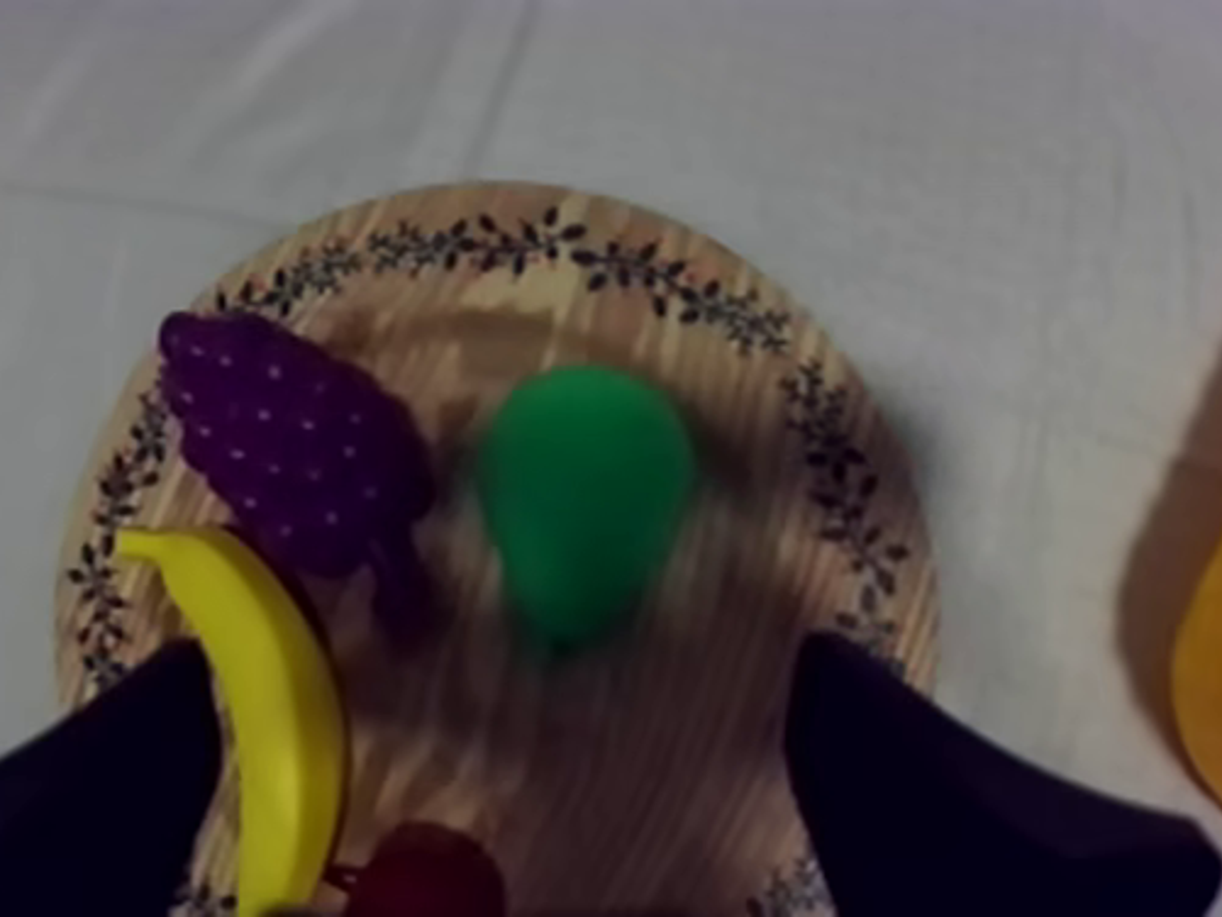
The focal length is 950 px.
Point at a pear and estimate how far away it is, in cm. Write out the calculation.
Pixel: (579, 496)
Edges: (564, 366), (617, 626)
Apparent size = √((617 - 564)² + (626 - 366)²) = 265 px
Physical size ≈ 7.8 cm
Depth = focal length · physical size / apparent size = 950 · 7.8 / 265 = 28.0 cm
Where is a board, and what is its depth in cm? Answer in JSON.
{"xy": [669, 754], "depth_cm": 28.6}
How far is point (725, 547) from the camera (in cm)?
29.4
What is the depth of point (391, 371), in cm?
32.4
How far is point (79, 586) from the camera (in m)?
0.32
